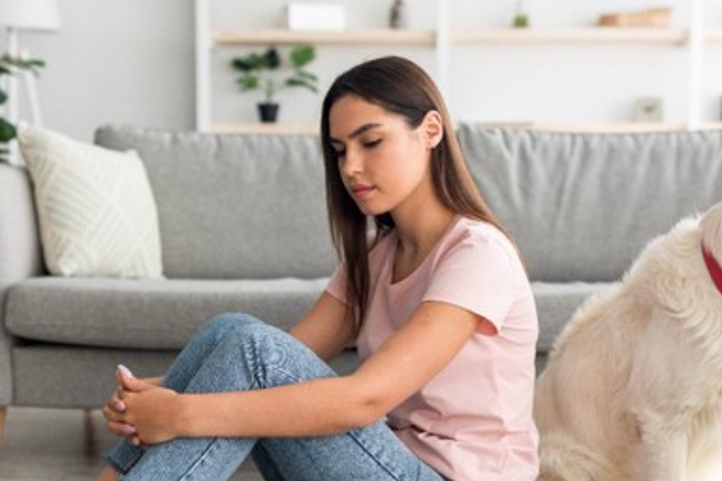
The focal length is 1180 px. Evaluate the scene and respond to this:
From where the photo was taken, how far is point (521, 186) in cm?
350

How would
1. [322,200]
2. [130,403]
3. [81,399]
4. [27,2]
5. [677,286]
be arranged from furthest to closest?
1. [27,2]
2. [322,200]
3. [81,399]
4. [677,286]
5. [130,403]

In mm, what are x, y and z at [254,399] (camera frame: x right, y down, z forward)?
(-138, 206, 1526)

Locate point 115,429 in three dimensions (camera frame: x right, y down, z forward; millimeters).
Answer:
(-326, 251, 1564)

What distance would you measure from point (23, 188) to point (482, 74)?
10.5 ft

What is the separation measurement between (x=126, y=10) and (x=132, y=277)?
3060 mm

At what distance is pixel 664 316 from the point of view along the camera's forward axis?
6.49 ft

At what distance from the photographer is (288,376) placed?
1576 mm

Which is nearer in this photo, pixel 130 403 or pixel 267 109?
pixel 130 403

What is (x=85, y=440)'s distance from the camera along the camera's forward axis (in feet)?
10.8

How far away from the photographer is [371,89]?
169cm

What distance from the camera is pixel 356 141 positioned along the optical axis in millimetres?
1696

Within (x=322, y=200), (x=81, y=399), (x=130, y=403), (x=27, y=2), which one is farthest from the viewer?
(x=27, y=2)

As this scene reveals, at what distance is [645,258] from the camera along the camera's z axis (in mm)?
2057

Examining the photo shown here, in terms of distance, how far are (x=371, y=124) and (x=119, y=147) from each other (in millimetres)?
2085

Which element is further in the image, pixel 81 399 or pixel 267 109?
pixel 267 109

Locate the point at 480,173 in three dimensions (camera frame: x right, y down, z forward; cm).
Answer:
(35, -20, 353)

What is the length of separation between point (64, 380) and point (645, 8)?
12.7 ft

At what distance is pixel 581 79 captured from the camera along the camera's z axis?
19.3 feet

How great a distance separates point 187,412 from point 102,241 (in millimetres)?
1756

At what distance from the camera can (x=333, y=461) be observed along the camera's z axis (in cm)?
157

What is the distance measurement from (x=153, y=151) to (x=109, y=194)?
383 millimetres
